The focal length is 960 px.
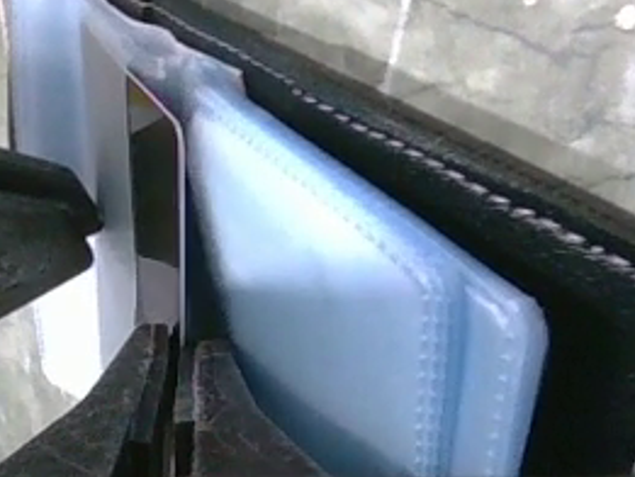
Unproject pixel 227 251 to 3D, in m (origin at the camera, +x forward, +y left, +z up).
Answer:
(0.127, 0.012, -0.002)

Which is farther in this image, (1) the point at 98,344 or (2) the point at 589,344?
(1) the point at 98,344

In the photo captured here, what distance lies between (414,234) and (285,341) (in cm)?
3.1

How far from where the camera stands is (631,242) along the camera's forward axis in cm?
8.0

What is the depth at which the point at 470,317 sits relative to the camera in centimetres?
8.9

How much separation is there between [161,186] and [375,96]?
0.142ft

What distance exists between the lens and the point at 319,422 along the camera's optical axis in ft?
0.380

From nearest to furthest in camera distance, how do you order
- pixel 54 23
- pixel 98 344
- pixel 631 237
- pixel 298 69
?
1. pixel 631 237
2. pixel 298 69
3. pixel 54 23
4. pixel 98 344

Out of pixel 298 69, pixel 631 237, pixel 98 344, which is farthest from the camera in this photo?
pixel 98 344

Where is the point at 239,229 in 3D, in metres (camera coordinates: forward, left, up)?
(0.122, 0.010, 0.001)

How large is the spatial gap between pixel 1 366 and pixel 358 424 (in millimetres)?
239

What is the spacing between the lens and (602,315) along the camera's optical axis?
0.084 meters

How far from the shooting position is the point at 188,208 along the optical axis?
5.29 inches

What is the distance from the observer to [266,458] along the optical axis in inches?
3.63

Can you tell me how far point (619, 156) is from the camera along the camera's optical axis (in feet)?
0.277

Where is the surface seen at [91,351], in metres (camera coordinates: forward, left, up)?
(0.197, 0.048, -0.024)

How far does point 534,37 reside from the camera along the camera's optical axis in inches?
3.49

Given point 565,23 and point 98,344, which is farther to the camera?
point 98,344

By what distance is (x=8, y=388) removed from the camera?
0.314 m

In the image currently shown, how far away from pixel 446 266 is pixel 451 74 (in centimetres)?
2.1

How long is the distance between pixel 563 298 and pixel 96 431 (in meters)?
0.048
